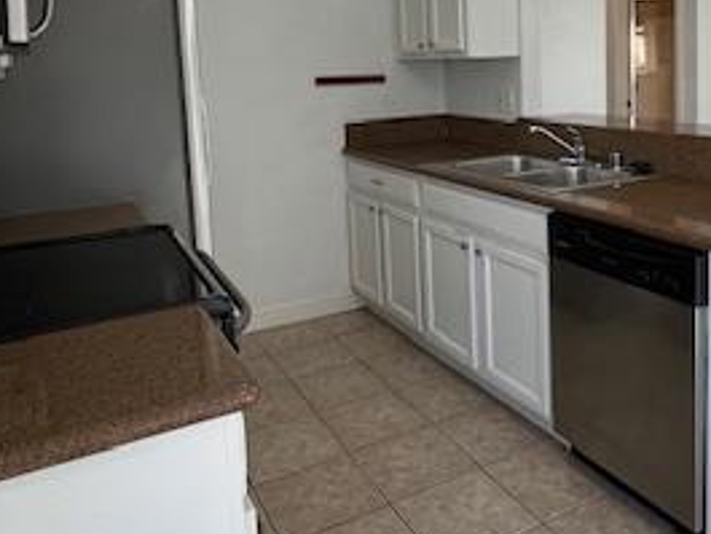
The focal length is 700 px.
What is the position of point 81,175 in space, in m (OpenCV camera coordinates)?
(-0.94, -0.35, 2.62)

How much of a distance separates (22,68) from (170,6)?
1.70 feet

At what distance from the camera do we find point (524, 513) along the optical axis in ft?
7.51

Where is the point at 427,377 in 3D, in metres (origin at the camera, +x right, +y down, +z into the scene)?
(0.35, 0.45, 3.22)

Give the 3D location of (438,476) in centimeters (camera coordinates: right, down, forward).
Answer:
(31, 67, 253)

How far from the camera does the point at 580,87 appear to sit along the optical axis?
359 centimetres

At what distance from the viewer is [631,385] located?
6.79ft

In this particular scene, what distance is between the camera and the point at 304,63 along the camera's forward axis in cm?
363

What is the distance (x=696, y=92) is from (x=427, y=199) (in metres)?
2.68

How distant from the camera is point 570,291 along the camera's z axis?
2226 mm

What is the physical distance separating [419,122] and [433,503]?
2200 mm

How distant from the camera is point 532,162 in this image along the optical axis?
3.20 m

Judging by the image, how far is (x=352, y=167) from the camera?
12.4 feet

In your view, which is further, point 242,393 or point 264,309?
point 264,309

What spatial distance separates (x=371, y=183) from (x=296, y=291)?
740mm

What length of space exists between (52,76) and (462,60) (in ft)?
6.94

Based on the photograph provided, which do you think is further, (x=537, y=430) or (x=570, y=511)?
(x=537, y=430)

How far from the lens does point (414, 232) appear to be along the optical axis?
3207 millimetres

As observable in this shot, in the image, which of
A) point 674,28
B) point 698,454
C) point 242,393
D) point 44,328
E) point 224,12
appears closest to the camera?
point 242,393

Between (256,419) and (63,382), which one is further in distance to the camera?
(256,419)

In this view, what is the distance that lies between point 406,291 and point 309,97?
1150 mm

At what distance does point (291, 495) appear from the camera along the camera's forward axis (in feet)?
8.32

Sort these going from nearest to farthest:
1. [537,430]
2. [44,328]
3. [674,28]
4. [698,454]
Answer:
[44,328] < [698,454] < [537,430] < [674,28]
